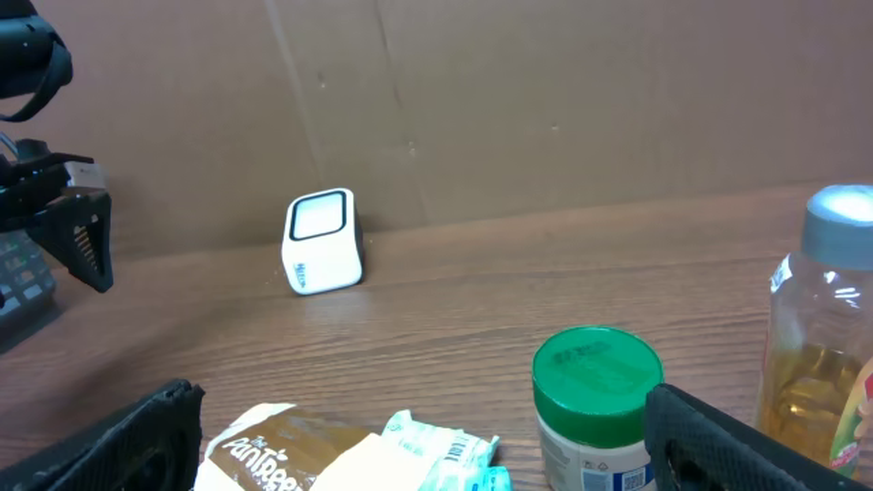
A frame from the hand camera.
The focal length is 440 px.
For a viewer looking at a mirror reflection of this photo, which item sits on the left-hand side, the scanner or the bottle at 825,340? the bottle
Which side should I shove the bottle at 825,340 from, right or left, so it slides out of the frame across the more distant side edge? right
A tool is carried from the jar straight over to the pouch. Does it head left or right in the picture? left
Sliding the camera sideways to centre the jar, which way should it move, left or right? right
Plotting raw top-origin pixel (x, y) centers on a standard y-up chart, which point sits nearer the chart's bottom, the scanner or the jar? the scanner
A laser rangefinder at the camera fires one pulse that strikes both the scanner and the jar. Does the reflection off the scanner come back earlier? no
